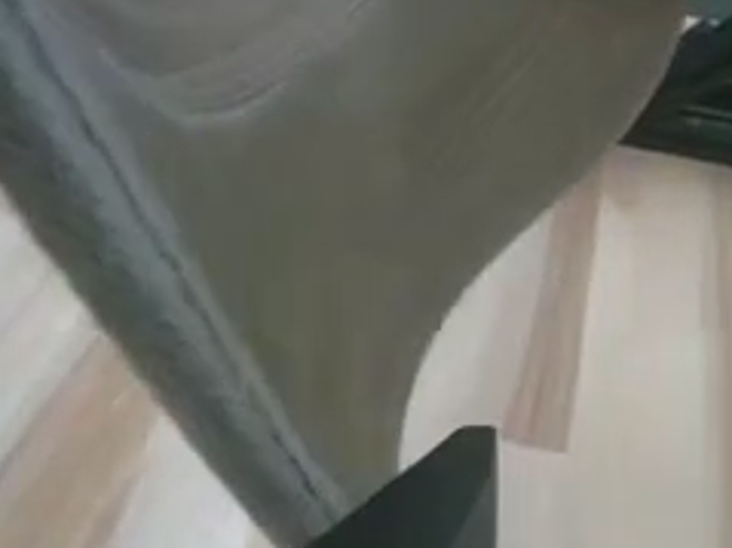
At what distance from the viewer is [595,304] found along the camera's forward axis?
1.289 feet

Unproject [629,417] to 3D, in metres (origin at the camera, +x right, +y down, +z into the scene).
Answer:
(0.094, 0.051, 0.343)

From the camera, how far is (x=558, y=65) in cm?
19.8

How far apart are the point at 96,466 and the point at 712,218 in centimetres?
28.7

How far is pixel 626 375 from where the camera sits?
36.1 cm

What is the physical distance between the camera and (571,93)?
0.202 metres

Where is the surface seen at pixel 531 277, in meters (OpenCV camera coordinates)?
(0.069, 0.001, 0.407)

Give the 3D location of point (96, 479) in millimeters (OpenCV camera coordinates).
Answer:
(-79, 62, 318)

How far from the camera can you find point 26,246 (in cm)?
41.2

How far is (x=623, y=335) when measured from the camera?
37.9cm

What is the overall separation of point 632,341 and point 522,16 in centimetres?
21.6

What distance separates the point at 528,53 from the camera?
19.2cm

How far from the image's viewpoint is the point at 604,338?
0.377 m

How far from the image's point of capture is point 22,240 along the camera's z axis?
41.6 centimetres
